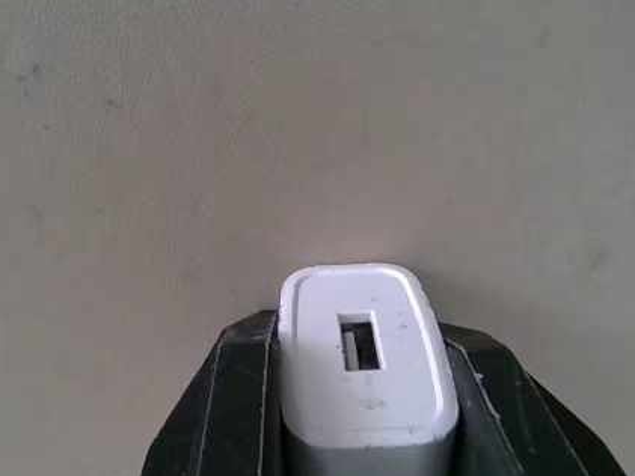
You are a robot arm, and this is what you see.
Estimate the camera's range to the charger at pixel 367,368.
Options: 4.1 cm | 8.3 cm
8.3 cm

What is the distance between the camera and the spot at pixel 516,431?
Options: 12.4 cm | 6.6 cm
6.6 cm

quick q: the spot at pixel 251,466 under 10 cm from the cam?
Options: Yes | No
Yes

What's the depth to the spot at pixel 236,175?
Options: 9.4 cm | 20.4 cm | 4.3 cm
9.4 cm

